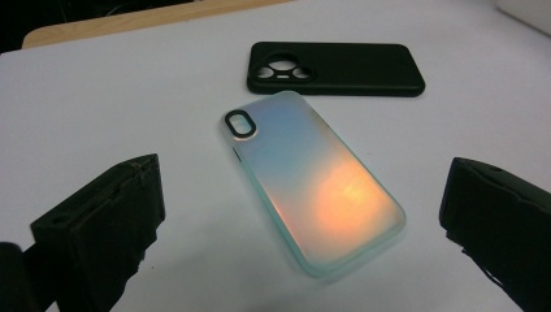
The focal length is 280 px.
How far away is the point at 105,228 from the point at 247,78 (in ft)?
0.718

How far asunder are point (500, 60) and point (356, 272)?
11.40 inches

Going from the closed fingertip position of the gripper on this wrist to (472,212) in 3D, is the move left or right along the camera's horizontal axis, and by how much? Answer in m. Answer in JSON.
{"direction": "right", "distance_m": 0.044}

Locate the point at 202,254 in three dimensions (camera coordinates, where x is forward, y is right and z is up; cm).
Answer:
(17.0, -4.4, -5.9)

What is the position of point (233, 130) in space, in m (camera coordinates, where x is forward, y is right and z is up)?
(0.219, -0.033, 0.020)

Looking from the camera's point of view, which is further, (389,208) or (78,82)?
(78,82)

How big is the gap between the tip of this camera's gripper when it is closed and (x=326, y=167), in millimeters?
95

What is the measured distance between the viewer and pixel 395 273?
16.3 cm

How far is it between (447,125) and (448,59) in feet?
0.350

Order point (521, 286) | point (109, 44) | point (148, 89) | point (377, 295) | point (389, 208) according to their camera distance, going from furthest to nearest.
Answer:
1. point (109, 44)
2. point (148, 89)
3. point (389, 208)
4. point (377, 295)
5. point (521, 286)

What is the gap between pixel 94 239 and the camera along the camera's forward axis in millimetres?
60

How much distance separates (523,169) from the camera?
21.0 cm

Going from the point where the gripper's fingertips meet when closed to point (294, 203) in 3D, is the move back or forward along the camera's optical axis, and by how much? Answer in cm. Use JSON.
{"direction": "forward", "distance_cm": 7.6}

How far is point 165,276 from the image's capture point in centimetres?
16.2

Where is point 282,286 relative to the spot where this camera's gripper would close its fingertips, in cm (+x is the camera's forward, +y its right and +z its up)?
(4.5, -0.6, -6.6)

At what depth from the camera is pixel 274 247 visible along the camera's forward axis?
173 millimetres

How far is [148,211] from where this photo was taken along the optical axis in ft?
0.259

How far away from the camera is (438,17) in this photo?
0.356 metres

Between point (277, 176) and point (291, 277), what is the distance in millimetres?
69

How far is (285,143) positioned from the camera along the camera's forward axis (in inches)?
8.41

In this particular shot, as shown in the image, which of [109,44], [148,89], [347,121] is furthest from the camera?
[109,44]

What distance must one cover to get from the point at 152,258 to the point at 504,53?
392mm

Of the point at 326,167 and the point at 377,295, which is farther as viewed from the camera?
the point at 326,167

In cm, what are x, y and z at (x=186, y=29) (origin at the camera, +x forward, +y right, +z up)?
(33.6, -10.7, 15.2)

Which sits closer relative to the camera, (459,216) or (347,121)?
(459,216)

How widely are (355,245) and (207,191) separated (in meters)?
0.104

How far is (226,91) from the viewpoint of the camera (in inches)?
10.39
